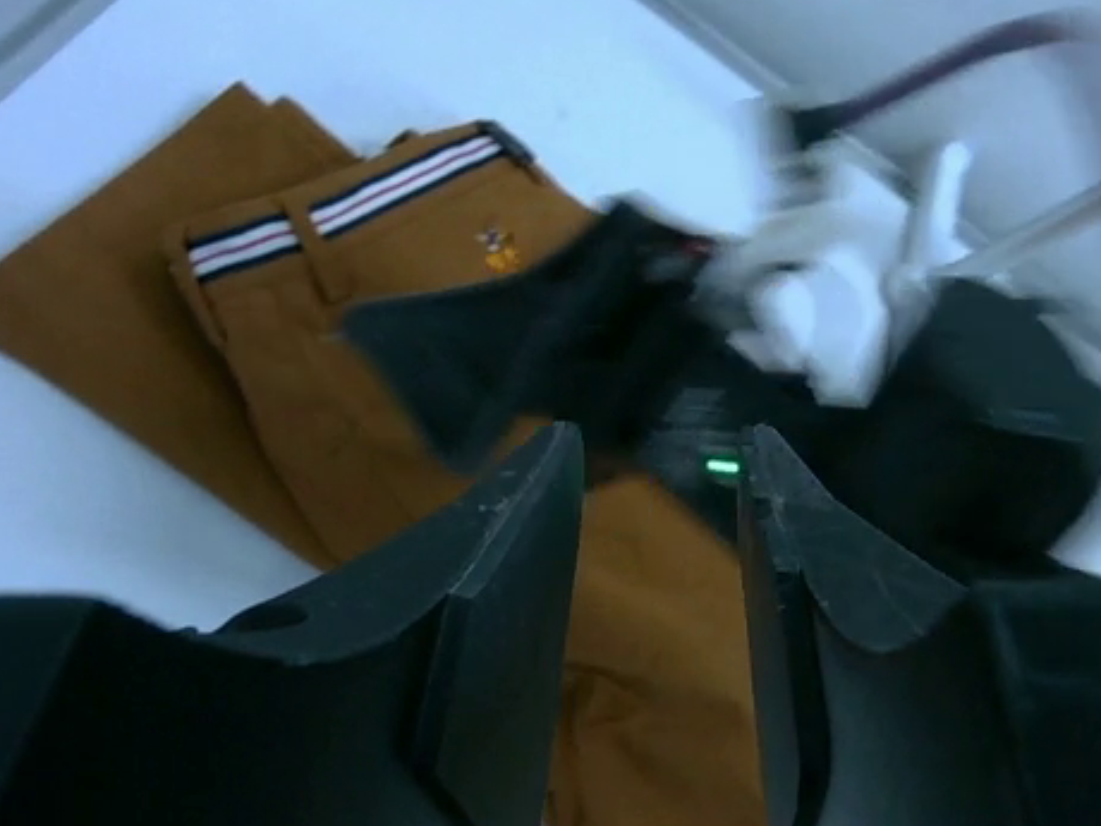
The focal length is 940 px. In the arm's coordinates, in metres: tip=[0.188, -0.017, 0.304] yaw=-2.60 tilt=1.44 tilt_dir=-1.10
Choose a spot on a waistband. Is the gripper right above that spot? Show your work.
Waistband: at (396, 175)
Spot straight below the gripper: (289, 715)
Error right in the image ≈ -0.007 m (measured parallel to the ground, though from here the point appears right of the landing spot)
Error up in the image ≈ 0.244 m
Image right, in the arm's axes = (cos(yaw), sin(yaw)) = (cos(-2.60), sin(-2.60)) = (-0.857, -0.516)
Image up, in the arm's axes = (-sin(yaw), cos(yaw)) = (0.516, -0.857)
Move = error right · image right + error up · image up = -0.007 · (-0.857, -0.516) + 0.244 · (0.516, -0.857) = (0.132, -0.205) m
Target = tip + move = (0.188, -0.017) + (0.132, -0.205) = (0.320, -0.222) m
Distance to move = √(0.132² + (-0.205)²) = 0.244 m
Lined up (within 0.02 m)? 0.244 ≥ 0.02, so no
